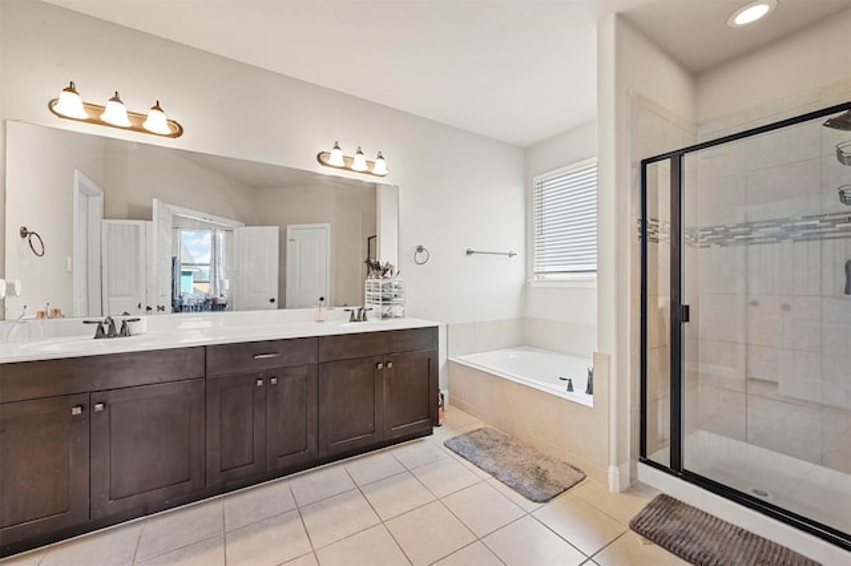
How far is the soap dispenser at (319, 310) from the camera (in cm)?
257.0
